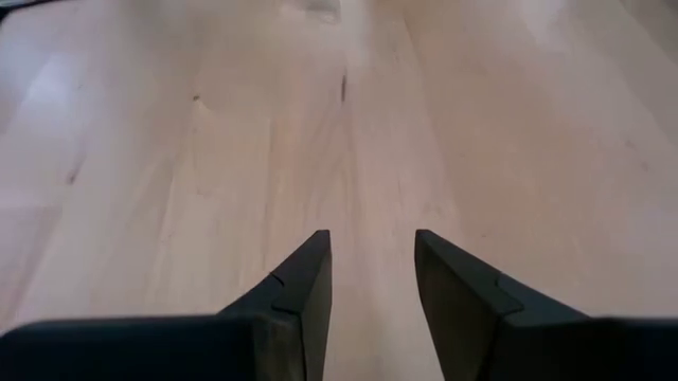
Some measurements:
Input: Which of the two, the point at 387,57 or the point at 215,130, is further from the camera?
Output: The point at 387,57.
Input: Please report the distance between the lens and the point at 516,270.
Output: 156 mm.
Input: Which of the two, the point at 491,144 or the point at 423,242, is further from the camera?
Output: The point at 491,144.
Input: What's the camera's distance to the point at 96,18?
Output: 244 mm.
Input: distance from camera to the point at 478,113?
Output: 208 mm.
